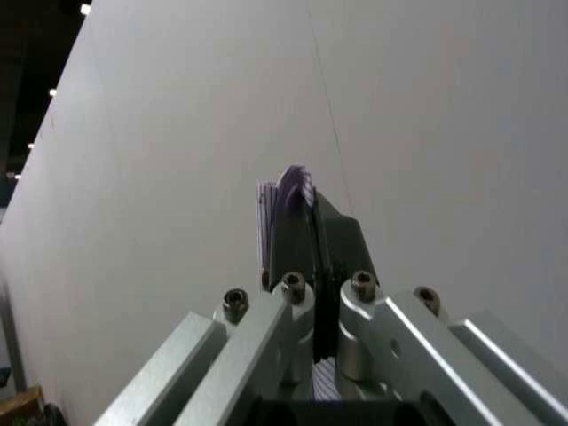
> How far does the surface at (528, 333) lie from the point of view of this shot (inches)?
18.2 in
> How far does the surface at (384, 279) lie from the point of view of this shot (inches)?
23.1 in
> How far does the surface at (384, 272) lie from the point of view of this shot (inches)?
23.2 in
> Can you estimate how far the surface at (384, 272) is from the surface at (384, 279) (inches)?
0.4 in
